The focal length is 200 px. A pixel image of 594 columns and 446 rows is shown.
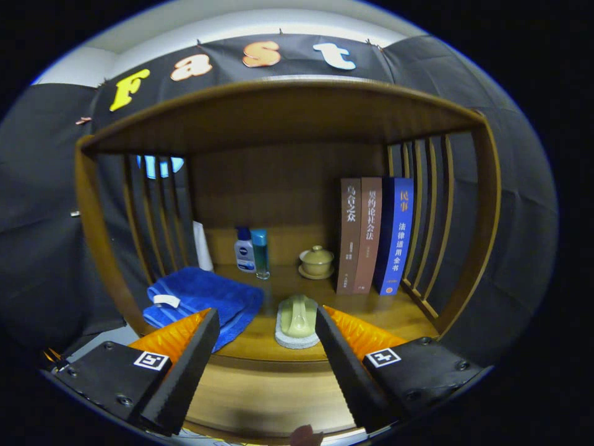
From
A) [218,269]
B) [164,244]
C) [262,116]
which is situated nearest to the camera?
[262,116]

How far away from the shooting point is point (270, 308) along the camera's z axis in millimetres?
359

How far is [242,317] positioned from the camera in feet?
0.99

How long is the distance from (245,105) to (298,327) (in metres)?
0.34

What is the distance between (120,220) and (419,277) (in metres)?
1.27

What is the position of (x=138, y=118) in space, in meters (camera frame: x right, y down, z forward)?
(-0.168, -0.140, 0.144)

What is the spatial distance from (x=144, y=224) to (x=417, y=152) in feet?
1.84

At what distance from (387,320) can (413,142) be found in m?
0.39

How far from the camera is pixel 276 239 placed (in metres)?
0.54

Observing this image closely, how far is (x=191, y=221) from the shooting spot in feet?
1.55

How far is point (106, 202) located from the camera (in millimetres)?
728

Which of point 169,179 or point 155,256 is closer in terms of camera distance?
point 155,256

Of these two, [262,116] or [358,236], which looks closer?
[262,116]

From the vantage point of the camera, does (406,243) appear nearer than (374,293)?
Yes

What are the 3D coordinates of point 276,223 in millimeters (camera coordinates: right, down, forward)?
(-52, 3, 526)

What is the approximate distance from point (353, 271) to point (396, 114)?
0.33 metres

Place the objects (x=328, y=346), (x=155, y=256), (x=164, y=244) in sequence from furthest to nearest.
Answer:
(x=164, y=244), (x=155, y=256), (x=328, y=346)

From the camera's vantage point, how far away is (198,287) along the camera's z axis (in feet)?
1.06

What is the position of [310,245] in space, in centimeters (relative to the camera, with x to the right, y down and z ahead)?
(3.8, 6.9, 54.1)

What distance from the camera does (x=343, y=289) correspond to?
397mm

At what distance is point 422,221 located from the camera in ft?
1.24

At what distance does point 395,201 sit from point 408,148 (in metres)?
0.17

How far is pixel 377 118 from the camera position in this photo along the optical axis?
0.25m
